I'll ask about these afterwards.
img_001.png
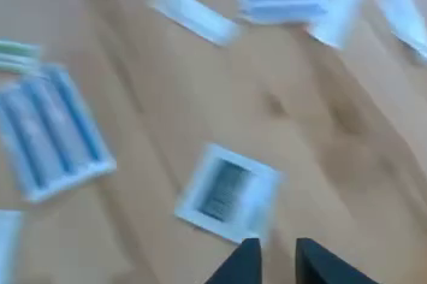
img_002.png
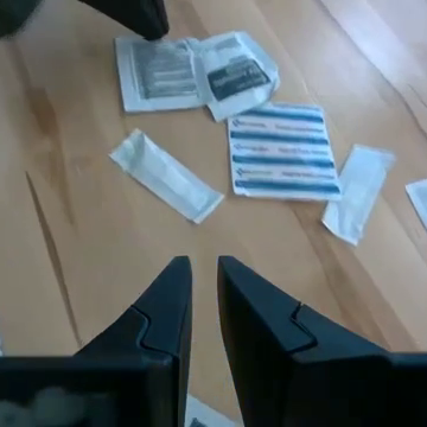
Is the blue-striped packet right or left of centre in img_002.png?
right
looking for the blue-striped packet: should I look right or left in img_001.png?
left
